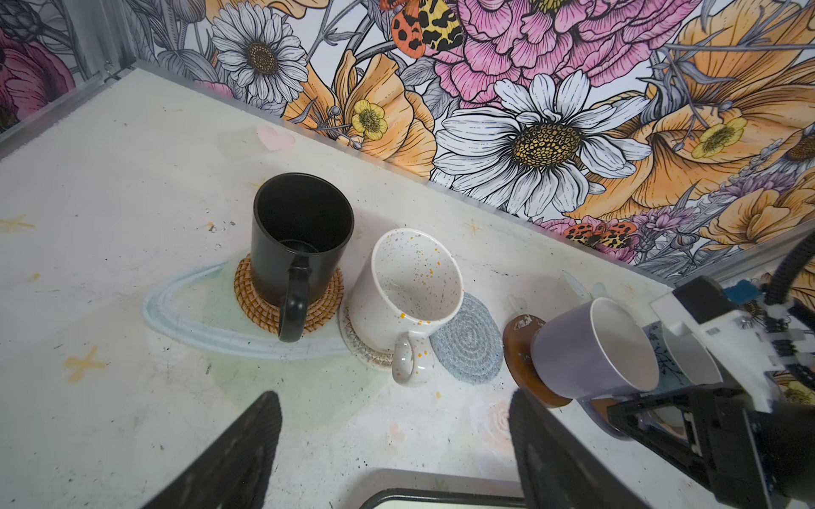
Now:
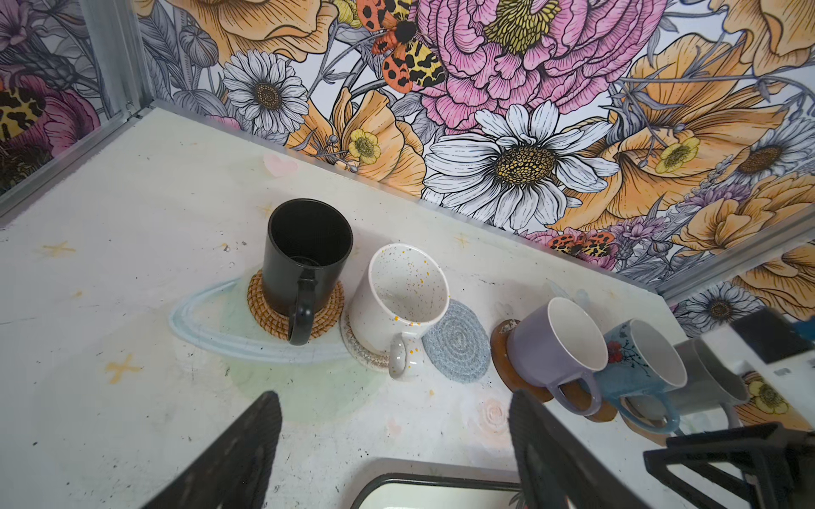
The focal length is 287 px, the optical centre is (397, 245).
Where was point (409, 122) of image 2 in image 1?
[420, 93]
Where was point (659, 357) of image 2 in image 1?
[693, 362]
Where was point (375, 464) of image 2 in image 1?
[374, 476]
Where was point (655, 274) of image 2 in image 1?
[676, 268]
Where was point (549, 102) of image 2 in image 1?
[580, 72]
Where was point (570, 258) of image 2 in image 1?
[587, 249]
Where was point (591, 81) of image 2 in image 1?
[631, 47]
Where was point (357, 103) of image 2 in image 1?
[362, 69]
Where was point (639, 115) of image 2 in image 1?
[682, 89]
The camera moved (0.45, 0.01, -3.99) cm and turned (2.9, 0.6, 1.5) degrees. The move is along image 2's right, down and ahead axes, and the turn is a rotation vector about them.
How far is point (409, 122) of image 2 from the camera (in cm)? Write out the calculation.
In image 1: (420, 93)
Lens distortion: small, but non-square pixels can throw off triangulation
Estimated depth ≈ 47.7 cm
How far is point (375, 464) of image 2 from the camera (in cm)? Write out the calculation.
In image 1: (374, 476)
Lens distortion: small, but non-square pixels can throw off triangulation
Estimated depth ≈ 27.4 cm
